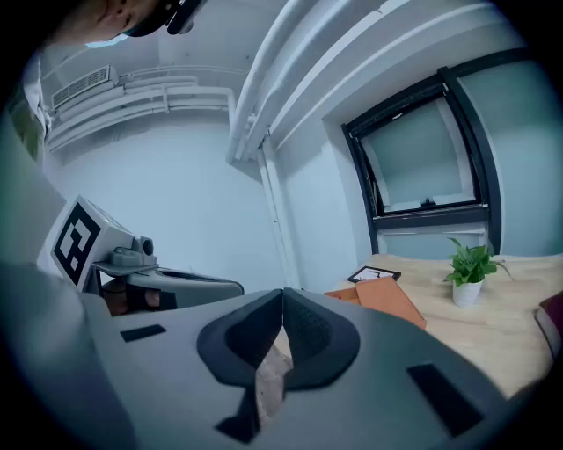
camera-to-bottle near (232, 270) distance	Not in view
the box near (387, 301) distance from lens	0.30 m
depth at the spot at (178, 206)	1.31 m
